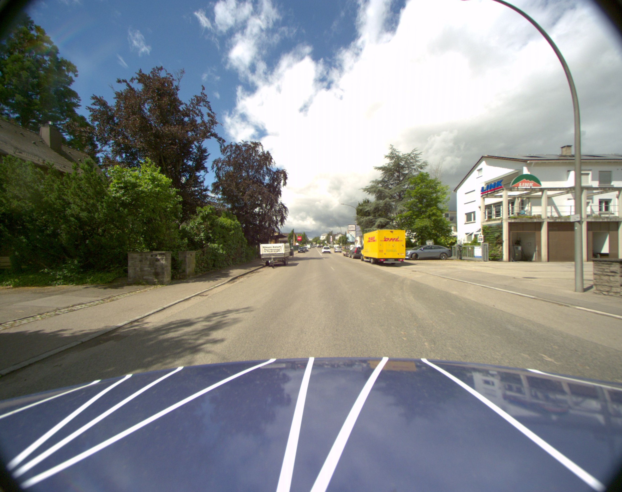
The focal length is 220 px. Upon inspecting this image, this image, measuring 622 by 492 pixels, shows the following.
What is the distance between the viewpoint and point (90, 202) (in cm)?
818

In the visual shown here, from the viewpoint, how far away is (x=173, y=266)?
34.3 ft

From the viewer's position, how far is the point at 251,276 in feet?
42.0

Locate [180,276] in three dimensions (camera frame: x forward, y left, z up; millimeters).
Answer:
(10510, 6364, -1337)

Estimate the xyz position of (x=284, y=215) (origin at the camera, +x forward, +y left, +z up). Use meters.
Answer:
(24.57, 3.11, 3.74)

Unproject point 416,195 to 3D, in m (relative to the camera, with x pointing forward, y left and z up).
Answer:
(24.90, -11.87, 5.99)

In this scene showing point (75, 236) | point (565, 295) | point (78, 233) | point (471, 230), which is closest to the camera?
point (565, 295)

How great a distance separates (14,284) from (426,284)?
16001 millimetres

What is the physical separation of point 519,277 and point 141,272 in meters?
17.7

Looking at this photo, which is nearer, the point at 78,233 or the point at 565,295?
the point at 565,295

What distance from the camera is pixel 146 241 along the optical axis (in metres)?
10.9

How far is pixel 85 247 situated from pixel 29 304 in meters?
2.93

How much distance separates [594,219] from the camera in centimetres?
1923

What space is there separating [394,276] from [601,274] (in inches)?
270

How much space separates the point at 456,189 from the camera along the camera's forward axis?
31.8 meters

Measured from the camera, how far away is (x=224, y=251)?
1468 cm

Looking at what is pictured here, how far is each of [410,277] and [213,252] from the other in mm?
11256

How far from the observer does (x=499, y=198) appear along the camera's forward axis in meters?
21.5

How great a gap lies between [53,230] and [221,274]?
6.65 metres

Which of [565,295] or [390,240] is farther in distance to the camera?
[390,240]

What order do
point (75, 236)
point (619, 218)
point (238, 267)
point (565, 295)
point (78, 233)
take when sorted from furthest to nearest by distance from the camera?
point (619, 218)
point (238, 267)
point (78, 233)
point (75, 236)
point (565, 295)

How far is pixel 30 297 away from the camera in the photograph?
6.92 meters

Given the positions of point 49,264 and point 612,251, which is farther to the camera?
point 612,251
